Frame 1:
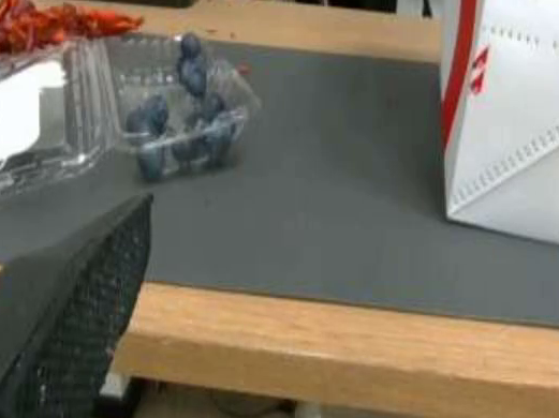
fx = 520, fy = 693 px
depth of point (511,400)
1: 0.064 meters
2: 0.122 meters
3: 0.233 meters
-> 3
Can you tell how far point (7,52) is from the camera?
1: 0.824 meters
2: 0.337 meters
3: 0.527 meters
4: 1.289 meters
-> 3
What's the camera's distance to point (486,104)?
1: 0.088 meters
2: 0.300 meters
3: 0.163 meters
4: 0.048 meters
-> 2
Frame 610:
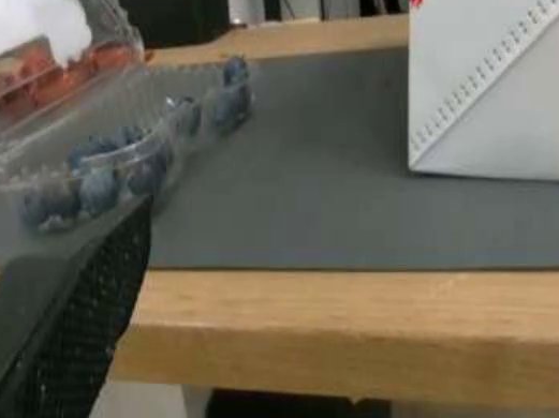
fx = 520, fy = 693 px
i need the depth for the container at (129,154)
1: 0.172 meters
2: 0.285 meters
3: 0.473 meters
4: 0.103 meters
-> 2
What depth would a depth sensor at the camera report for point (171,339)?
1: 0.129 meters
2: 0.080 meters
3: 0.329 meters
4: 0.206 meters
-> 4
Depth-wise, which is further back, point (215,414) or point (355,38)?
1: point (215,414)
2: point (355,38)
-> 1
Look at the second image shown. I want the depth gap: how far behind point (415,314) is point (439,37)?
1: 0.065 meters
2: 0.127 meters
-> 1
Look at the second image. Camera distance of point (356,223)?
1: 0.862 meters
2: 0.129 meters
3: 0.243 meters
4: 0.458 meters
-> 3
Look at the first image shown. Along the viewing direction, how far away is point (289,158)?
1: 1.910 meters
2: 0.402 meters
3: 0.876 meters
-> 2
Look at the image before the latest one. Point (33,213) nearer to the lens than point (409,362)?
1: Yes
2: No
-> 2
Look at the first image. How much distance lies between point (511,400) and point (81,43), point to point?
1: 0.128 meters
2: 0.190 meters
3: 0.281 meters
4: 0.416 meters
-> 4
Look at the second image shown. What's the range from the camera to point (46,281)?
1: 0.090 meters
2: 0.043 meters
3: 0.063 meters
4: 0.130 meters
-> 1
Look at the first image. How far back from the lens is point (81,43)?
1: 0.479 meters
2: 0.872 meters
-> 1
